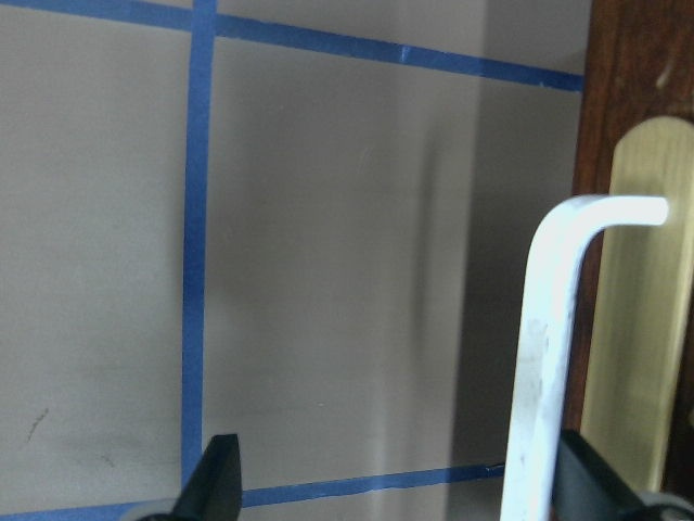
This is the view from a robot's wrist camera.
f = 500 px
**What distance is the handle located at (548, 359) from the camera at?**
13.1 cm

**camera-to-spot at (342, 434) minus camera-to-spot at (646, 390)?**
14.7 cm

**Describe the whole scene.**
A white, curved handle stands out from a yellowish plate on a dark brown surface at the right. Beside it is a plain greyish panel marked with strips of blue tape, and dark gripper fingers show along the bottom edge.

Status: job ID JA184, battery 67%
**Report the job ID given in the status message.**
The job ID is JA184.

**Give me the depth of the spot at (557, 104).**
29.4 cm

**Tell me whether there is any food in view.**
No, there isn't any.

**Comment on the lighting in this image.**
Rather dim, with soft shadows on the panel.

